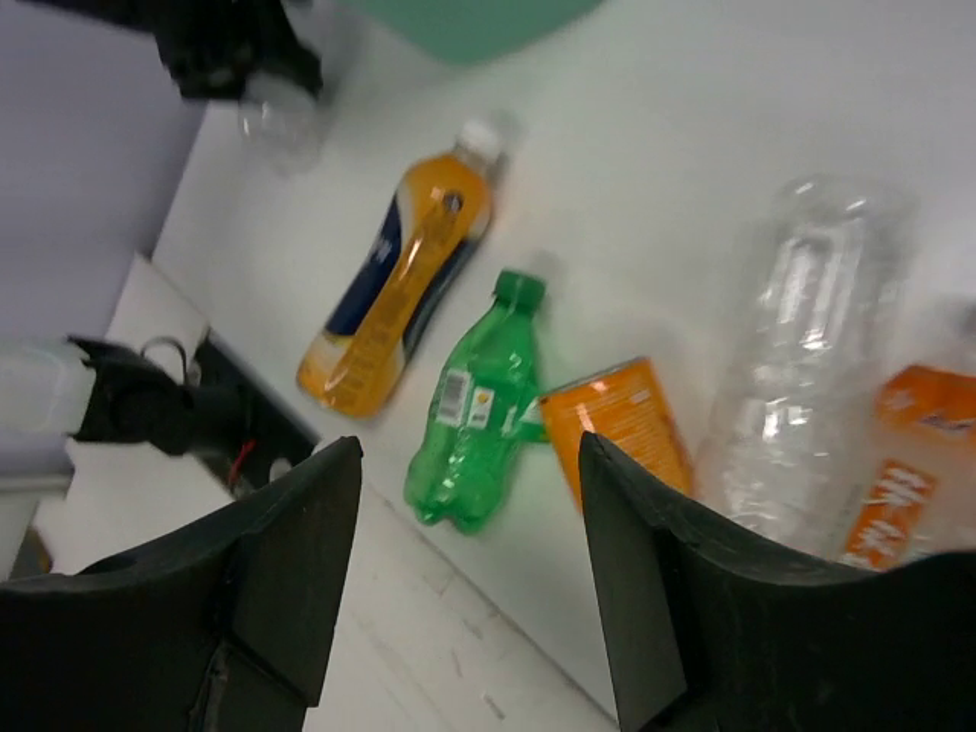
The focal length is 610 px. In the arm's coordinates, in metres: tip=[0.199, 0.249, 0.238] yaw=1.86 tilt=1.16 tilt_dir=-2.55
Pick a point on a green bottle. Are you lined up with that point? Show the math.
Green bottle: pixel (482, 415)
Going straight down, the gripper lands at: (693, 465)
Gap right in the picture ~ -0.110 m
Gap up in the picture ~ 0.032 m
Picture right, in the arm's axes = (cos(yaw), sin(yaw)) = (cos(1.86), sin(1.86)) = (-0.285, 0.958)
Picture up, in the arm's axes = (-sin(yaw), cos(yaw)) = (-0.958, -0.285)
Move = gap right * picture right + gap up * picture up = -0.110 * (-0.285, 0.958) + 0.032 * (-0.958, -0.285) = (0.001, -0.115) m
Goal = tip + move = (0.199, 0.249) + (0.001, -0.115) = (0.200, 0.134) m
Length of the move = sqrt(0.001**2 + (-0.115)**2) = 0.115 m
Lined up (within 0.02 m)? 0.115 >= 0.02, so no
